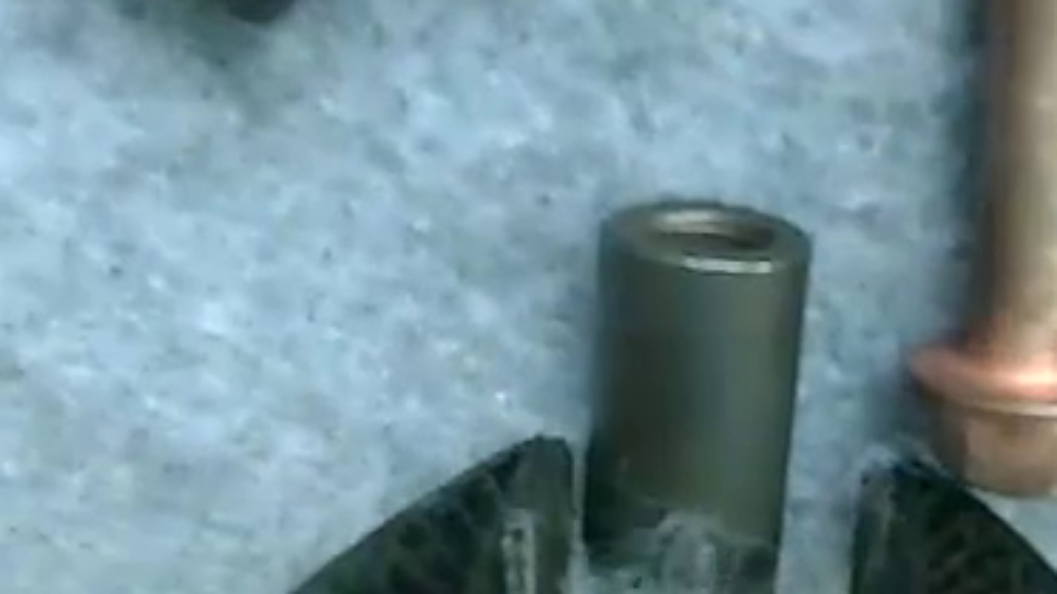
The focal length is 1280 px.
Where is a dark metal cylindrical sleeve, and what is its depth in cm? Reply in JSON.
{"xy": [700, 322], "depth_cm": 10.9}
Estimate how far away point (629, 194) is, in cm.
11.8
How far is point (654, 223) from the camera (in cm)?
11.5
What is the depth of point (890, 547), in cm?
11.4
